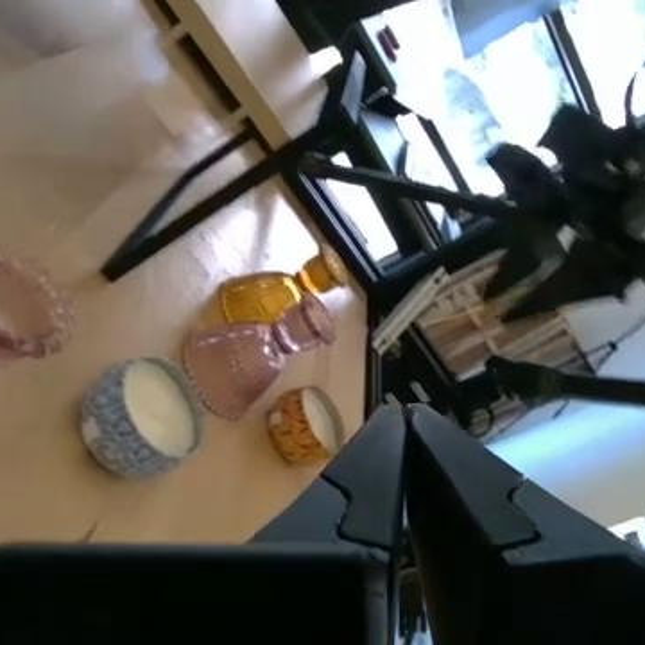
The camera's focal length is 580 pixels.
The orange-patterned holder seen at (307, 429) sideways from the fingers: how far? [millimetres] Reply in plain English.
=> Relative to the jaws, the side-to-side position of the orange-patterned holder seen at (307, 429) is 39 millimetres to the left.
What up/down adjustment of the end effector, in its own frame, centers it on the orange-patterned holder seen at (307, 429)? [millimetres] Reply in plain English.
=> The up/down move of the end effector in its own frame that lines it up with the orange-patterned holder seen at (307, 429) is 159 millimetres down.
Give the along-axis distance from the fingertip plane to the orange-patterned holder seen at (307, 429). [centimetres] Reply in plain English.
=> Counting only the direction the gripper points, the orange-patterned holder seen at (307, 429) is ahead of the jaw tips by 27.7 centimetres.
